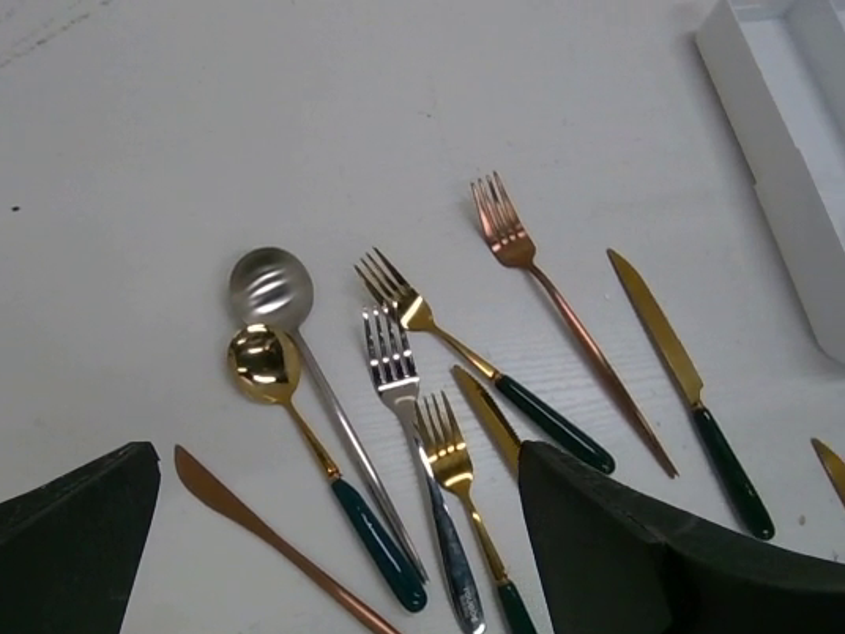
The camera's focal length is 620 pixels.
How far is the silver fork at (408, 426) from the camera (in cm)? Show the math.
Actual span ≈ 19.2 cm
Edge pixels: (376, 308), (466, 633)
Apparent span = √((466 − 376)² + (633 − 308)²) = 337 px
Distance from the camera = focal length × actual span / apparent span = 620 × 19.2 / 337 = 35.3 cm
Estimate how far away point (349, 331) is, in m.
0.373
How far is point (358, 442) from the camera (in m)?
0.352
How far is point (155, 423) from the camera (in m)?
0.351
